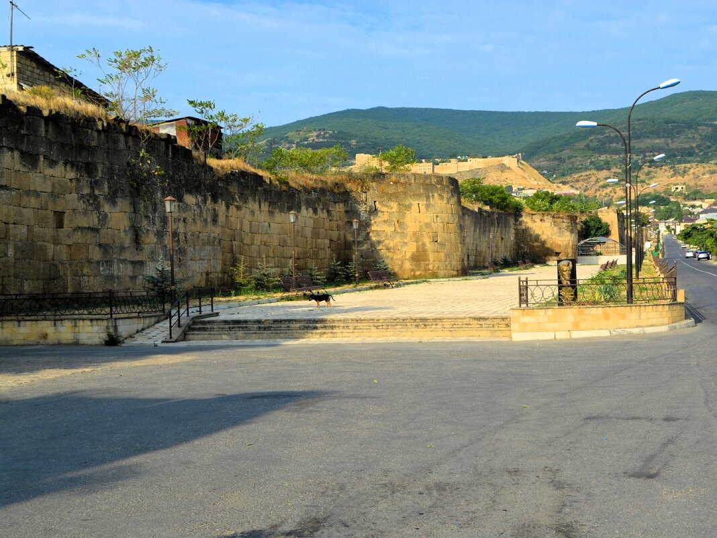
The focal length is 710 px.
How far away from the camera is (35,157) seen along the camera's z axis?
62.3ft

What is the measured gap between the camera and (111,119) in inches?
856

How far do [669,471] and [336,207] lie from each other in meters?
31.1

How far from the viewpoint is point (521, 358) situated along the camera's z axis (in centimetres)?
1313

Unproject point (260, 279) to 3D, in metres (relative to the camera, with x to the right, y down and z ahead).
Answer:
(-4.05, 0.42, 29.09)

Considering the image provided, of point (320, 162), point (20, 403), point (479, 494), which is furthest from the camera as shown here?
point (320, 162)

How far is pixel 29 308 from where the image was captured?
18094 mm

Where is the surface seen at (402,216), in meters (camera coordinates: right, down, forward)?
(2.35, -2.80, 37.72)

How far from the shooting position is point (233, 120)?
40.9m

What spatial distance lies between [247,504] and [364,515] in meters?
0.91

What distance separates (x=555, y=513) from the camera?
16.3ft

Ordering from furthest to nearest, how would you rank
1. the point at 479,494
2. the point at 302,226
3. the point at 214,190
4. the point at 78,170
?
1. the point at 302,226
2. the point at 214,190
3. the point at 78,170
4. the point at 479,494

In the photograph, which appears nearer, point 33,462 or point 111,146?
point 33,462

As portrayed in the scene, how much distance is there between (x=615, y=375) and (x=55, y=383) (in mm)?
8698

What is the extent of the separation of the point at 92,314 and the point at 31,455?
36.9 feet

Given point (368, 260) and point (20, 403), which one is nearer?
point (20, 403)

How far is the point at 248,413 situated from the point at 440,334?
9.76 m

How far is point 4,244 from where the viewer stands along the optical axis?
18031 millimetres

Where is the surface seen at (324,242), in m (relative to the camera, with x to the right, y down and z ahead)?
(-1.69, -1.34, 35.25)

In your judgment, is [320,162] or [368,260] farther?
[320,162]

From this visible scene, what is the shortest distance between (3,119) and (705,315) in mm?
20262

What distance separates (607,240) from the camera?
74875mm

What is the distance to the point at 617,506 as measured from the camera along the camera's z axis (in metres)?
5.08
